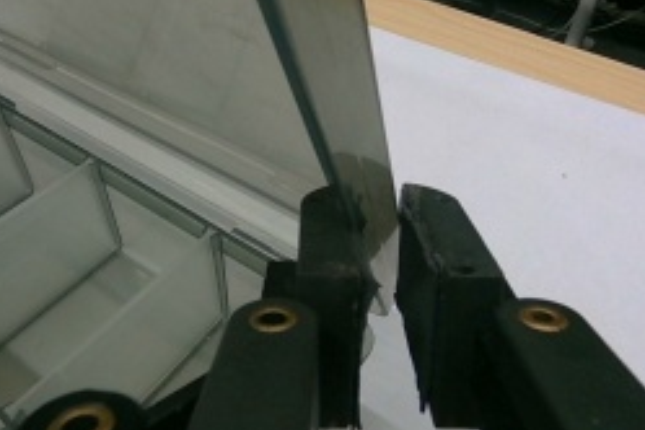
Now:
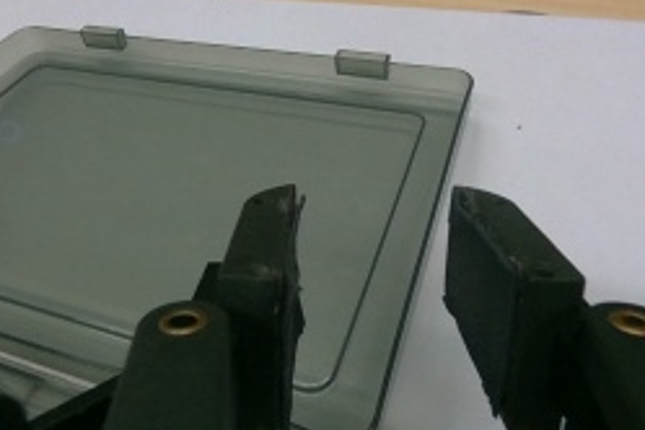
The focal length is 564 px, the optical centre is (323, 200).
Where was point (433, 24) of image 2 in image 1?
[514, 85]
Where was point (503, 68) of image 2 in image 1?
[563, 131]
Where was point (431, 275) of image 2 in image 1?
hidden
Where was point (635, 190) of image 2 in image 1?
out of view
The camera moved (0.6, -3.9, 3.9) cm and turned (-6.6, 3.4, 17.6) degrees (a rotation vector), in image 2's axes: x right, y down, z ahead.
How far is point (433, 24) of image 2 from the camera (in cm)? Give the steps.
In image 1: (514, 85)
Lens distortion: small
Corrected for the turn = (514, 85) rotated by (6.6, -3.4, -17.6) degrees = (430, -30)
Disparity in y = -30 - 24 = -54 px
Pixels from centre = -30 - 200 = -230 px
Depth = (focal length * move down - pixels from centre * move ahead) / disparity = (564 * (-3.9) - (-230) * 3.9) / (-54) = (-2199.6 - (-897)) / (-54) = -1302.6 / (-54) = 24.1 cm
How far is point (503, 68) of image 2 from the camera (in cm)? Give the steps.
In image 1: (563, 131)
Lens distortion: small
Corrected for the turn = (563, 131) rotated by (6.6, -3.4, -17.6) degrees = (489, 2)
Disparity in y = 2 - 68 = -66 px
Pixels from centre = 2 - 200 = -198 px
Depth = (focal length * move down - pixels from centre * move ahead) / disparity = (564 * (-3.9) - (-198) * 3.9) / (-66) = (-2199.6 - (-772.2)) / (-66) = -1427.4 / (-66) = 21.6 cm
